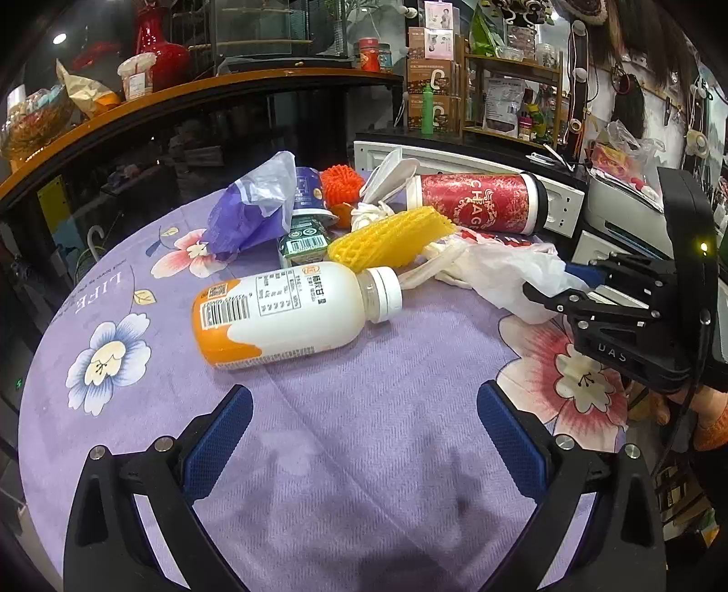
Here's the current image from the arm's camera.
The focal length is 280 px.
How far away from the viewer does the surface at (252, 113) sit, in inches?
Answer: It's about 56.2 in away.
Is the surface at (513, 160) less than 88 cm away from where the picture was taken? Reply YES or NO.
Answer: YES
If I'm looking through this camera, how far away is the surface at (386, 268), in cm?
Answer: About 19.6 cm from the camera.
